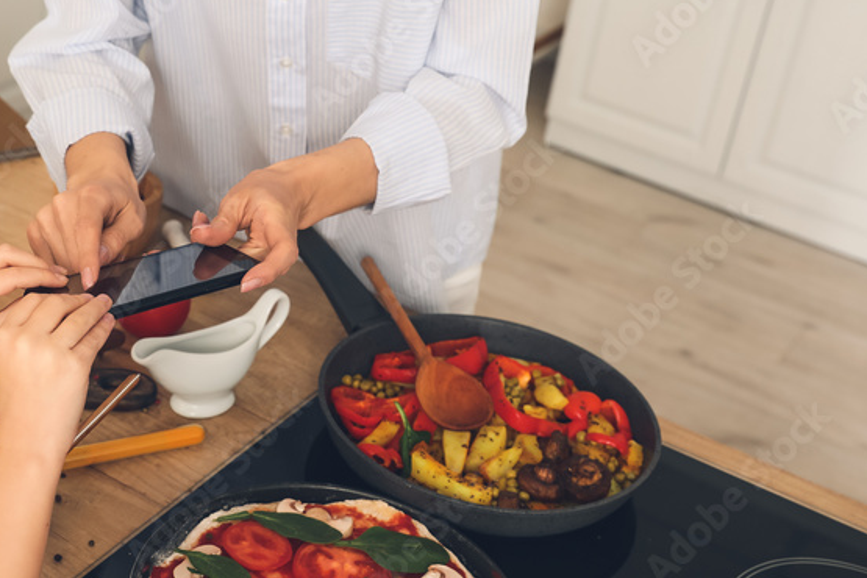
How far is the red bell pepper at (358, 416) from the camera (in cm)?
109.4
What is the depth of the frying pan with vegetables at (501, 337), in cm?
116.1
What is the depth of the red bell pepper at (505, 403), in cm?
110.7
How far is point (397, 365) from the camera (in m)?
1.164
